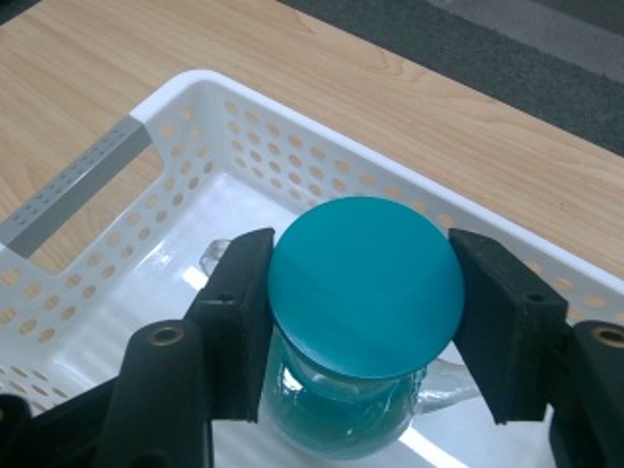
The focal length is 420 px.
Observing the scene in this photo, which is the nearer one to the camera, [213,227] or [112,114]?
[213,227]

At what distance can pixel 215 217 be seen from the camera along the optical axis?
10.37 inches

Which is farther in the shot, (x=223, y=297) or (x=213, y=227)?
(x=213, y=227)

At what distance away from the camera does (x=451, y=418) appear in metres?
0.209

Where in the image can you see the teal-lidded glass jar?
(363,322)

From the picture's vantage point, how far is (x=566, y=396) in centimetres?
6.6

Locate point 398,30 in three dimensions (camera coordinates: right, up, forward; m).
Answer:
(0.260, 0.608, 1.252)

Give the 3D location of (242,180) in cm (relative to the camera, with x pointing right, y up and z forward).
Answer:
(-4.4, 3.4, 27.4)

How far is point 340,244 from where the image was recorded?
0.286 feet

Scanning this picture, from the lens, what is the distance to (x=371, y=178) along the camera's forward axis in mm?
202

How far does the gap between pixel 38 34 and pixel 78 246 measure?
0.690ft

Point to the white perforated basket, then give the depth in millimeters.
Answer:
(57, 195), 186 millimeters

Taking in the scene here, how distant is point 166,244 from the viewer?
25.5 cm

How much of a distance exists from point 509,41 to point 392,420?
4.565ft

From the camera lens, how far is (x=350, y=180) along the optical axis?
8.36 inches

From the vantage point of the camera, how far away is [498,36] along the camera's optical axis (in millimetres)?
1240

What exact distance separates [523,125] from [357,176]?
6.64 inches

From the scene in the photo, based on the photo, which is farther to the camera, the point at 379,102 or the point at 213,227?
the point at 379,102

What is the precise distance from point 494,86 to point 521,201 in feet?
3.361
